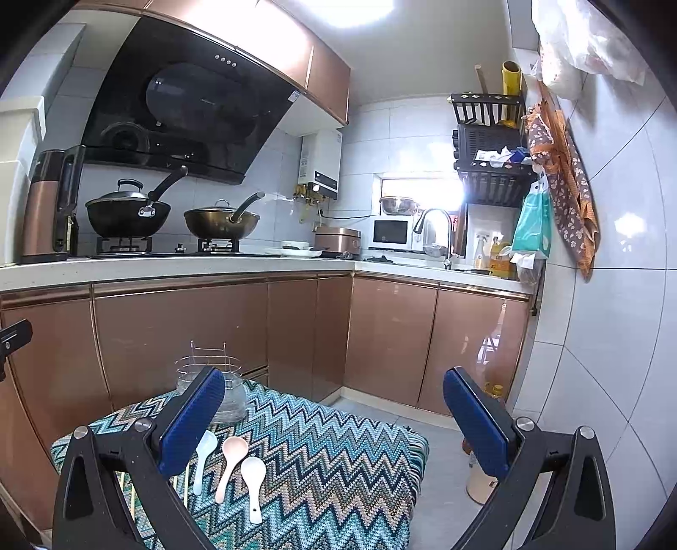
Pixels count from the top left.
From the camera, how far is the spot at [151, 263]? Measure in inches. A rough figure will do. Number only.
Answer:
20
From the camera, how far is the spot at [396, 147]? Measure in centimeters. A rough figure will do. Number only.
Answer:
170
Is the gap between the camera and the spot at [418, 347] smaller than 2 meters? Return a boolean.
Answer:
true
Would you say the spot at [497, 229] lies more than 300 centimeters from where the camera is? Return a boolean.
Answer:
false
